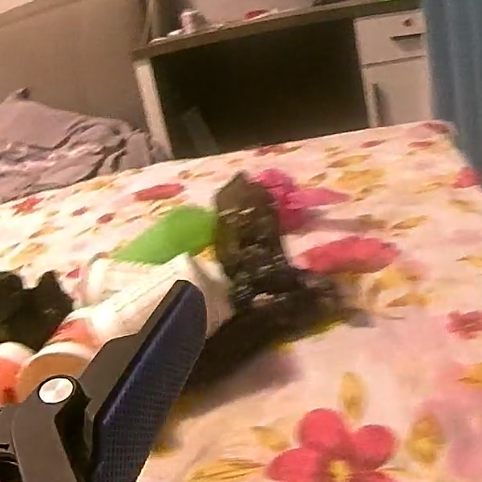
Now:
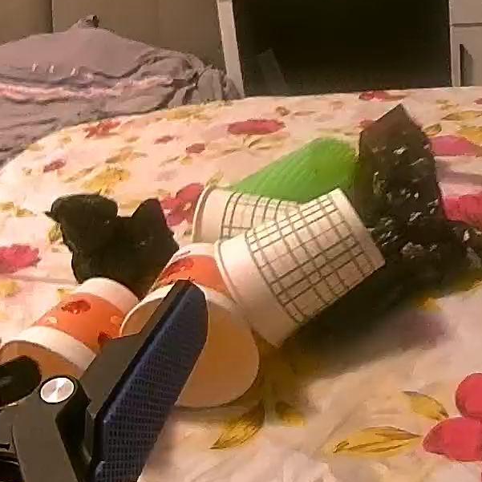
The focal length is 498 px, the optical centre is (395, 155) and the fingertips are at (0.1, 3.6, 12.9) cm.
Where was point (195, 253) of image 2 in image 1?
[78, 317]
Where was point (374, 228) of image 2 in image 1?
[232, 282]
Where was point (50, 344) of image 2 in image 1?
out of view
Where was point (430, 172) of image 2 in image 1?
[274, 227]
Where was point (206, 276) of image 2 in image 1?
[83, 335]
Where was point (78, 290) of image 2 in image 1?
out of view
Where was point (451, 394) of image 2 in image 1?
[293, 427]
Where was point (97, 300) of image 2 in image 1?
[4, 360]
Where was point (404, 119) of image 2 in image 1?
[248, 181]
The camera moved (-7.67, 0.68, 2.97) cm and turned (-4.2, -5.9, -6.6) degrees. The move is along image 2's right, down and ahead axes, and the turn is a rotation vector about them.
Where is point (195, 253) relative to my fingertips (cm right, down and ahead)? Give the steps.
Same point in image 1: (78, 317)
Lens distortion: too large to triangulate
Estimated depth ≈ 26.1 cm
Right of the camera ≈ -11.3 cm
Down from the camera ≈ 5.5 cm
Offset = (right, down, depth) - fingertips = (-11.3, 5.5, 26.1) - (0.1, 3.6, 12.9) = (-11.4, 1.9, 13.2) cm
Would closing now pinch that exact spot? no
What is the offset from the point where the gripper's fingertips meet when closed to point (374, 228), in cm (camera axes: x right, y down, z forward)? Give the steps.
Same point in image 1: (232, 282)
Lens distortion: too large to triangulate
Estimated depth ≈ 31.9 cm
Right of the camera = (x - centre x) * depth / focal length = (374 - 395) * 31.9 / 498 = -1.3 cm
Down from the camera = (y - centre y) * depth / focal length = (228 - 155) * 31.9 / 498 = 4.7 cm
Offset = (right, down, depth) - fingertips = (-1.3, 4.7, 31.9) - (0.1, 3.6, 12.9) = (-1.4, 1.1, 19.0) cm
Would closing now pinch that exact spot? no
